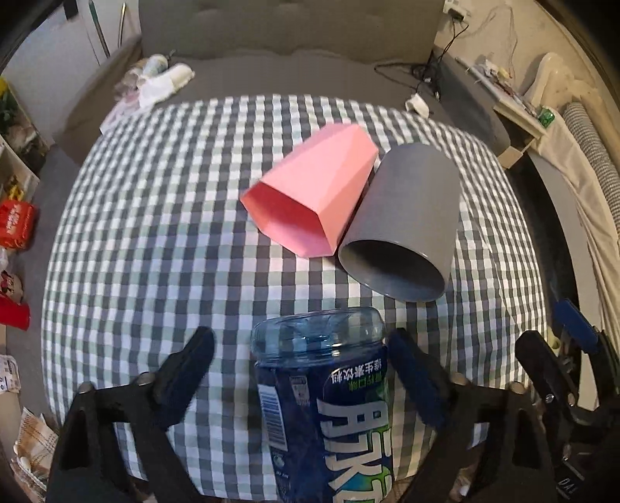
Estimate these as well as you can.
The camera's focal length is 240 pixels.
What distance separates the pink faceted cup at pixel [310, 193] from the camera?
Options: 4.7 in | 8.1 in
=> 4.7 in
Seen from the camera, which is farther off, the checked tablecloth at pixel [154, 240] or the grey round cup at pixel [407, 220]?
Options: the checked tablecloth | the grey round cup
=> the checked tablecloth
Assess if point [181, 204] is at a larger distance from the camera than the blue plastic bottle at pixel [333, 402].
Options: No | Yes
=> Yes
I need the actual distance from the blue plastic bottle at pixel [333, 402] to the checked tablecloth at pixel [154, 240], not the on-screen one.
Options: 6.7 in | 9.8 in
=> 6.7 in
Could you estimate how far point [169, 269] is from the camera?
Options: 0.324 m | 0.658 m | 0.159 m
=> 0.159 m
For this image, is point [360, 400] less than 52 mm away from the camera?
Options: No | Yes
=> No
